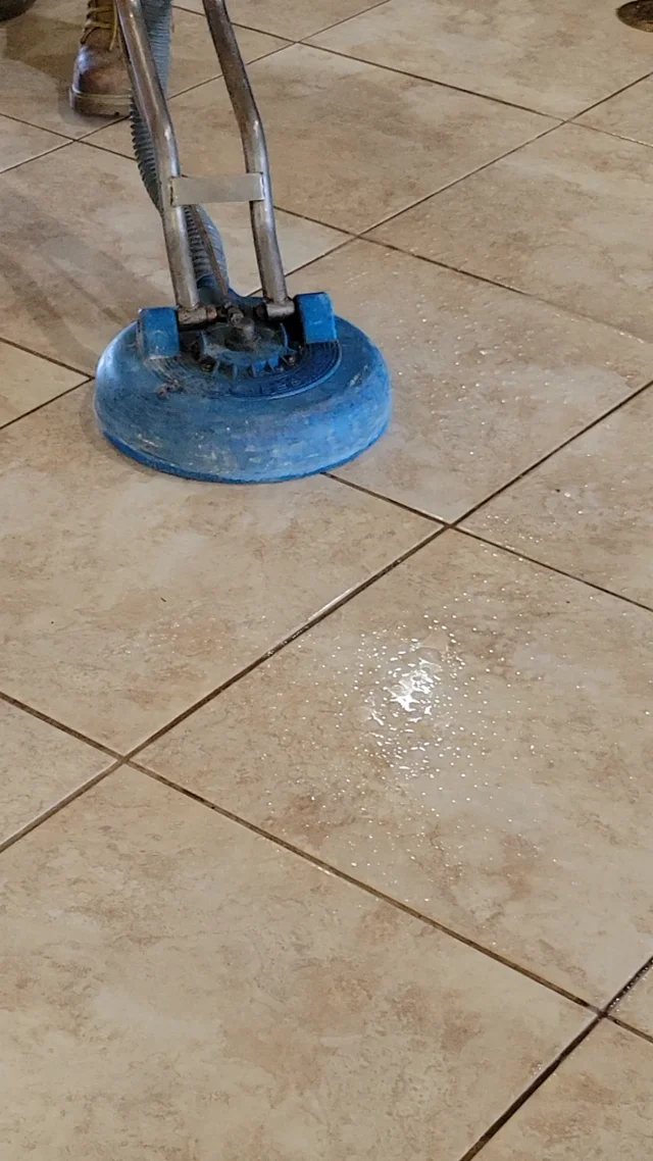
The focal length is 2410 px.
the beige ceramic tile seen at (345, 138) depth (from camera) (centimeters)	334
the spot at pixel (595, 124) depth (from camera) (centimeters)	340
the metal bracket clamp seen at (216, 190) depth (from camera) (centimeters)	250
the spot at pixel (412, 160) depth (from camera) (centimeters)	328
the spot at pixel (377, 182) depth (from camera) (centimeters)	322
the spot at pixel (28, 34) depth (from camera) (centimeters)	371
